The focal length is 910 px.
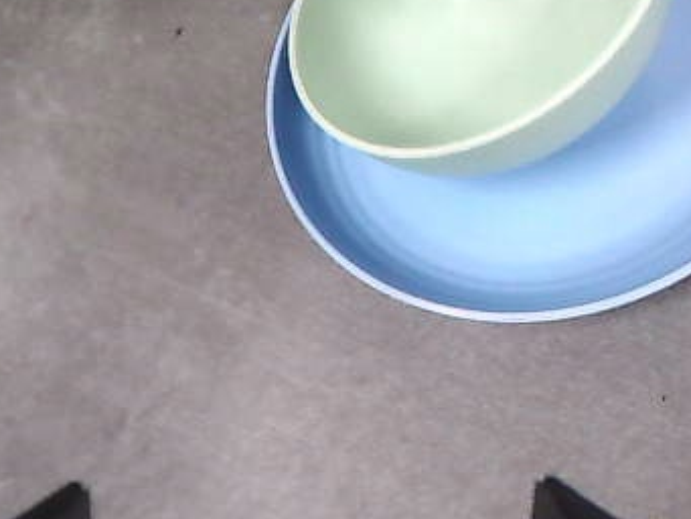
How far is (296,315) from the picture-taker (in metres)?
0.36

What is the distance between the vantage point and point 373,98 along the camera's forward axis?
35.2 cm

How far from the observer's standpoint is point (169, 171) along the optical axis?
39.7cm

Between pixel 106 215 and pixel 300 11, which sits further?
pixel 106 215

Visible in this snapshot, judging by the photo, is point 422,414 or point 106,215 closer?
point 422,414

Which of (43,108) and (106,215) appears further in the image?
(43,108)

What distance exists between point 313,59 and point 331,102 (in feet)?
0.07

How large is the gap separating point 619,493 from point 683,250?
8.3 centimetres

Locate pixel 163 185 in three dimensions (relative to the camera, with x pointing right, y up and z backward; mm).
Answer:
(-79, 32, -395)

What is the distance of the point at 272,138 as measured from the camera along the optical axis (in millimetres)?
356

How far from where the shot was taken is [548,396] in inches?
12.54

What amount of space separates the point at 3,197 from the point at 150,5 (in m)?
0.11

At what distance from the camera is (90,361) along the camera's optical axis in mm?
375

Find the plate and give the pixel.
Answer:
(659, 191)

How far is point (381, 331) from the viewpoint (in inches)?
13.56

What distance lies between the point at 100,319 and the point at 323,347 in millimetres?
101

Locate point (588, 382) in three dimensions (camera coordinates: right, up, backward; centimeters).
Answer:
(8.3, -4.2, -31.6)

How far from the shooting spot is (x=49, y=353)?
38.2 centimetres
